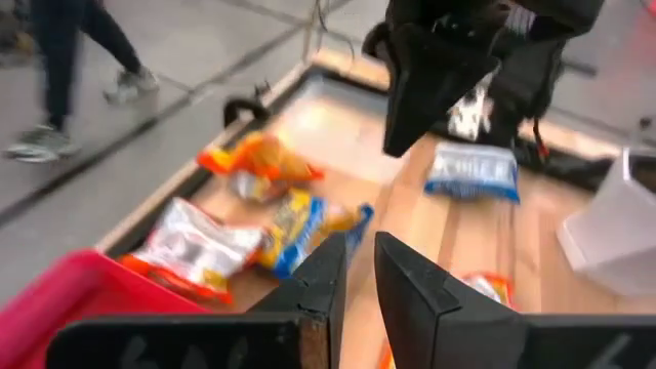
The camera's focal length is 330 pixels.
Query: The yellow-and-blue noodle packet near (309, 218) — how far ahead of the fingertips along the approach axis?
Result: about 9.9 inches
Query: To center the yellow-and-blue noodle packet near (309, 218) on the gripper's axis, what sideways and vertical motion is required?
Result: 1.4 inches to the left and 4.3 inches down
